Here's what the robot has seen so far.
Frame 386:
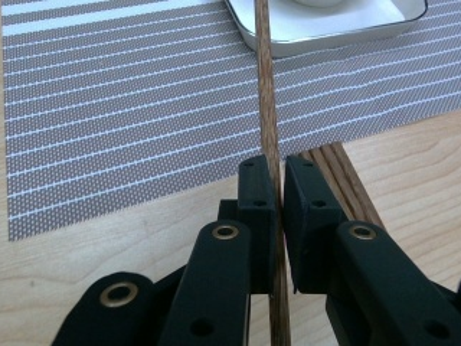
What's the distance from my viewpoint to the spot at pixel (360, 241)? 68 millimeters.
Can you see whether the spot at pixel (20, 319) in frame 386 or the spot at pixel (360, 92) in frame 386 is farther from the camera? The spot at pixel (360, 92) in frame 386.
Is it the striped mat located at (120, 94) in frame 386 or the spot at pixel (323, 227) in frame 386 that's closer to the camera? The spot at pixel (323, 227) in frame 386.
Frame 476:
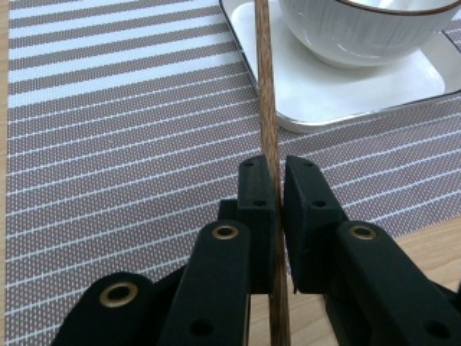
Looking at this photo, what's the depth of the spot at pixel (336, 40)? 178 millimeters.
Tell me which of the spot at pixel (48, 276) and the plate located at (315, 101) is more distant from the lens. The plate located at (315, 101).
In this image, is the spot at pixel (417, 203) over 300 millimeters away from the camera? No.
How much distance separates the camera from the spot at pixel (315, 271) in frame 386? 80 millimeters.
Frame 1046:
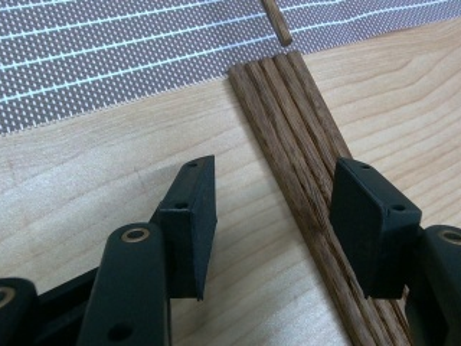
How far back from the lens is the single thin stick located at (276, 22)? 143 millimeters.
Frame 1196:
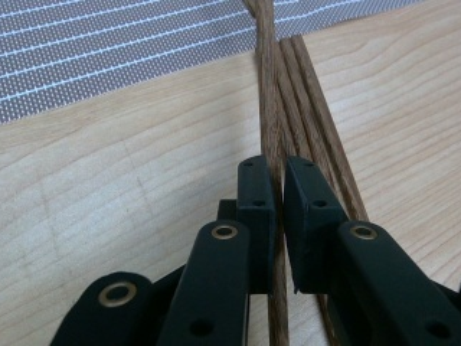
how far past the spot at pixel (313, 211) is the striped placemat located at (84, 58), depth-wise 83 millimeters.
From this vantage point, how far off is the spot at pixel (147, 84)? 156 millimeters.
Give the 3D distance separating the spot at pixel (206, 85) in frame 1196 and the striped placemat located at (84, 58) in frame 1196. 62 millimeters.
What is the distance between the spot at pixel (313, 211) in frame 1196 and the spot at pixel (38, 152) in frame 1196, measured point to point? 123 millimeters.
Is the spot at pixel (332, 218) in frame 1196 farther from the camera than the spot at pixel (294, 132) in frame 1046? No.
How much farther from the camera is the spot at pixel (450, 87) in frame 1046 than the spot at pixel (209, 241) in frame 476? 88 millimeters.
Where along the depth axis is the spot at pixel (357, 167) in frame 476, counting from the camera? 187 millimeters.
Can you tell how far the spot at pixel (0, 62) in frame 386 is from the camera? 212 millimeters.
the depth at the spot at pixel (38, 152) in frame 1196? 139 millimeters.
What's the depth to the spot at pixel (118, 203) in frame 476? 176 millimeters.
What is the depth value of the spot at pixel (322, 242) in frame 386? 78 millimeters.
